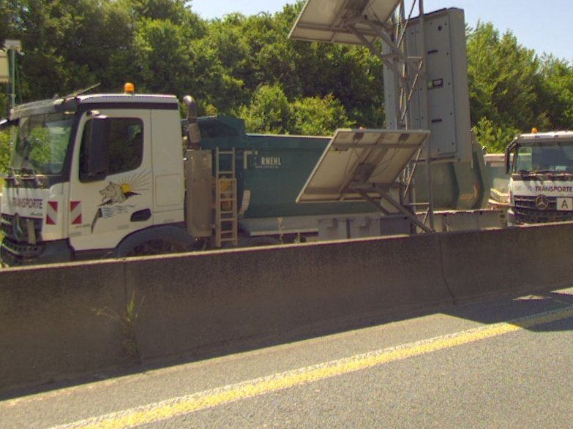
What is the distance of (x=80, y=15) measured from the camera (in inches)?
1429

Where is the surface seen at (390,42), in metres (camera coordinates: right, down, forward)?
(1.42, -2.26, 9.80)

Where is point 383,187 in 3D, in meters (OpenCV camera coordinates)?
(1.34, -0.37, 10.03)

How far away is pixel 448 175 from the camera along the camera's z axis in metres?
13.8

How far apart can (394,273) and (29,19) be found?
3416 centimetres

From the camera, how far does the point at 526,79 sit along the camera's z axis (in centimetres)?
6086

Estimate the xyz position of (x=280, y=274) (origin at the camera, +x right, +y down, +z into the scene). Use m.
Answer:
(-0.05, 0.53, 6.81)

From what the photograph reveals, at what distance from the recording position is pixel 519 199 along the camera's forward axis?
61.0ft

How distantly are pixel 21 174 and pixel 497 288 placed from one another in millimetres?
6396

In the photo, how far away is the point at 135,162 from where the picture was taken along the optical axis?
982 cm

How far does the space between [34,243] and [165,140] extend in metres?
2.15

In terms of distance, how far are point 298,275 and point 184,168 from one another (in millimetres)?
3981

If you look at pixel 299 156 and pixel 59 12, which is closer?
pixel 299 156

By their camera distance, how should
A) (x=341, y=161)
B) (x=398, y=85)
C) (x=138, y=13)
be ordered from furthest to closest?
(x=138, y=13) → (x=398, y=85) → (x=341, y=161)

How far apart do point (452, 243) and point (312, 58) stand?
34430mm

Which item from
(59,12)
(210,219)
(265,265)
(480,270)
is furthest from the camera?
(59,12)

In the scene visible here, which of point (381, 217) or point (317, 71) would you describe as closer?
point (381, 217)

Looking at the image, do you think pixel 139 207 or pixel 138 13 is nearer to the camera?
pixel 139 207

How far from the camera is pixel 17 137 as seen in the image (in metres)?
10.4

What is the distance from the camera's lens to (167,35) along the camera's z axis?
128 feet

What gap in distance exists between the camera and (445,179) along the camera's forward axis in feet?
45.2

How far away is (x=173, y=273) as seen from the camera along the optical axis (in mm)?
6115

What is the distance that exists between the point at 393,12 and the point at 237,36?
32975 millimetres
